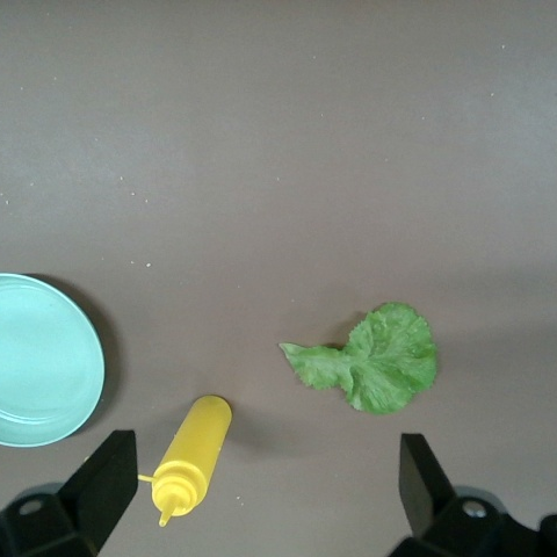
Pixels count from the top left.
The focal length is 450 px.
Operator: Where's the yellow squeeze bottle relative to you, gripper frame, all three ways in m?
Robot: 0.088 metres to the left, then 0.127 metres down, then 0.195 metres forward
Operator: How far must the fingertips go to be at the green lettuce leaf in m?
Robot: roughly 0.347 metres
